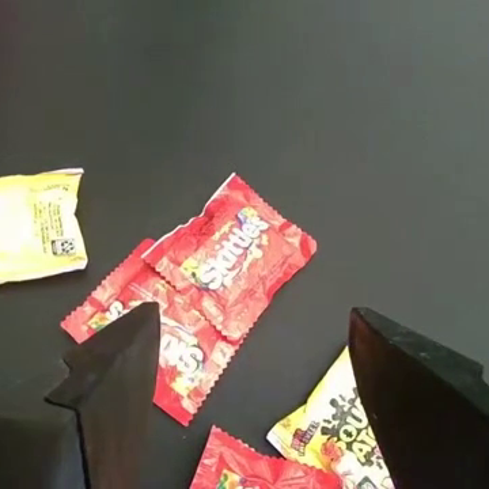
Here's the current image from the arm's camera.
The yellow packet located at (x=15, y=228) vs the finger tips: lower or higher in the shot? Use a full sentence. In the shot, the yellow packet located at (x=15, y=228) appears higher than the finger tips.
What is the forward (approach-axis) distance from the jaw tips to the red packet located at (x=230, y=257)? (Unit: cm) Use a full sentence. Depth-wise, along the approach, the red packet located at (x=230, y=257) lies in front of the fingers by 14.1 cm.
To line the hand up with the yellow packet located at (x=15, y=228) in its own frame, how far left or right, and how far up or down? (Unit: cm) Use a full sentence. In gripper coordinates, pointing the fingers straight at the yellow packet located at (x=15, y=228) calls for a shift of 12.5 cm left and 2.1 cm down.
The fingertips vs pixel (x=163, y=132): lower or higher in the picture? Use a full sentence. The fingertips are lower in the picture.
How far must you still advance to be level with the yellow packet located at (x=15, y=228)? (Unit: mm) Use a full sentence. In the gripper's forward direction, the gap from the tips to the yellow packet located at (x=15, y=228) measures 136 mm.
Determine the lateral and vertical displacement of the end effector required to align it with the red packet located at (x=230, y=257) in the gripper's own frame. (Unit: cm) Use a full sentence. In the gripper frame, pointing the fingers straight at the red packet located at (x=230, y=257) calls for a shift of 0.6 cm left and 4.0 cm down.
